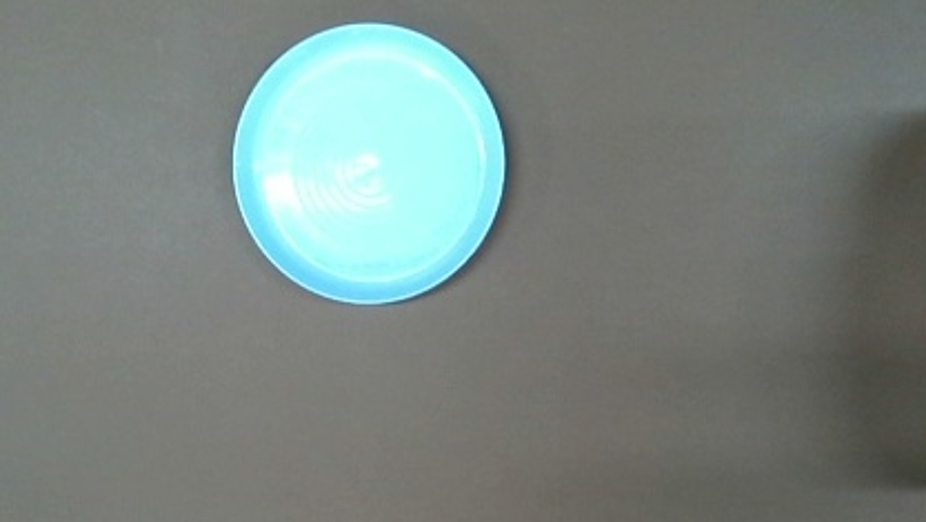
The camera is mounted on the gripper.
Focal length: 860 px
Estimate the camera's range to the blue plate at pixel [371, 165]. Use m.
That's 0.589 m.
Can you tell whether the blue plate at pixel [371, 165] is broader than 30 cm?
nope
